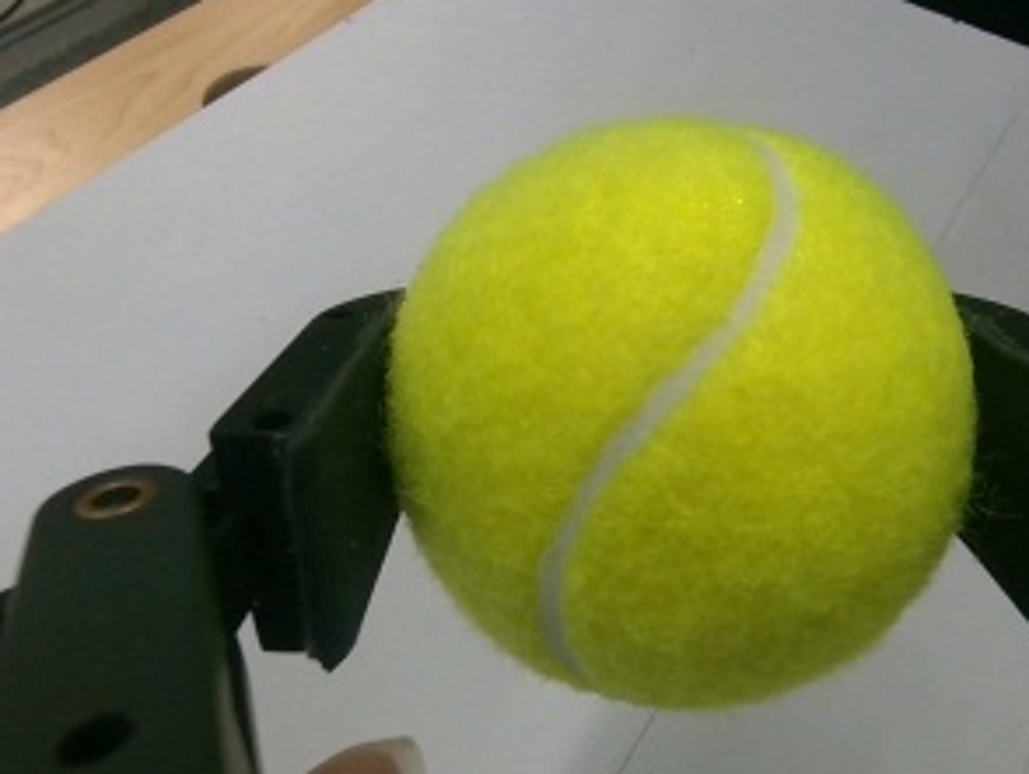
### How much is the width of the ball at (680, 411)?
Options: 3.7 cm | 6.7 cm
6.7 cm

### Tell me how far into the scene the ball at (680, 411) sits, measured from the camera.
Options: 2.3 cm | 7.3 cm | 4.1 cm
7.3 cm

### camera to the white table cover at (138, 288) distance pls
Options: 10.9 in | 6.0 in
10.9 in

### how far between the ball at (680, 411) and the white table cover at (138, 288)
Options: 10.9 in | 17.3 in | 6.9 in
10.9 in

